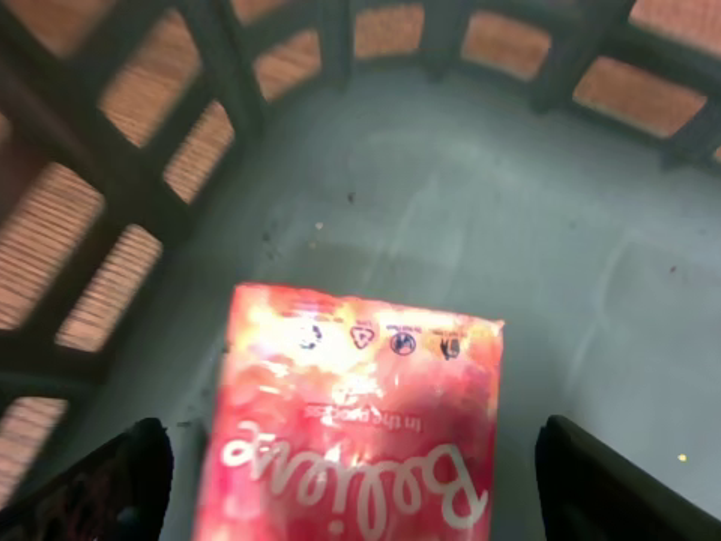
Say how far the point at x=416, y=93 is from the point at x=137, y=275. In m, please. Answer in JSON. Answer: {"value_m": 0.084}
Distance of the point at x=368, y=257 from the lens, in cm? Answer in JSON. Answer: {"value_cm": 12.3}
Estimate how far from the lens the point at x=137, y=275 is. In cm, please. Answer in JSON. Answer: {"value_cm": 10.4}
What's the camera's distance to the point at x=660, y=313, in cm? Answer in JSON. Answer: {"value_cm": 12.2}
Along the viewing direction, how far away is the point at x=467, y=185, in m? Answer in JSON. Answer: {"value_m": 0.129}
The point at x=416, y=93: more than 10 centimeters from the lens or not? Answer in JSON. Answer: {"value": true}
